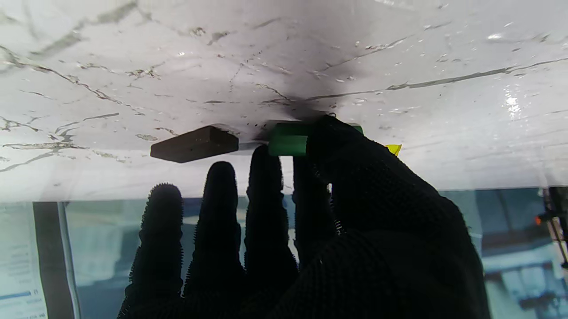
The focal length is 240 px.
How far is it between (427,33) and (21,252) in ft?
2.003

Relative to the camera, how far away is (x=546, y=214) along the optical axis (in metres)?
0.740

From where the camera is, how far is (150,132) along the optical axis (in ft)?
0.365

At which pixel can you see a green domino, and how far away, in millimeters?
(288, 138), 98 millimeters

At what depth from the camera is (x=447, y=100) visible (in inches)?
3.84

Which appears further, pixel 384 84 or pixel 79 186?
pixel 79 186

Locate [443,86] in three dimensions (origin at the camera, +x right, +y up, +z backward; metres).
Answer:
(0.060, 0.026, -0.087)

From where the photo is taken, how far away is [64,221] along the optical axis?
0.440m

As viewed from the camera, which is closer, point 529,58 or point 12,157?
point 529,58

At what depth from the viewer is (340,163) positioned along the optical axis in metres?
0.068

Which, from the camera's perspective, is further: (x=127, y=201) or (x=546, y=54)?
(x=127, y=201)

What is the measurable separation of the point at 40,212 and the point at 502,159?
2.207 feet

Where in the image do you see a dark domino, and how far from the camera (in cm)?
[194, 144], 11.2 cm

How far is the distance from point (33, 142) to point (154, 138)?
56mm

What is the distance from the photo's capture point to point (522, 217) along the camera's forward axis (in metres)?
0.716

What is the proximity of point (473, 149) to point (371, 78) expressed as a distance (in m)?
0.131

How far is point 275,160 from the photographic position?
112mm

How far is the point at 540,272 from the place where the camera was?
694 mm

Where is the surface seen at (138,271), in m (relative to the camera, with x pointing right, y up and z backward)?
(-0.054, -0.044, -0.094)
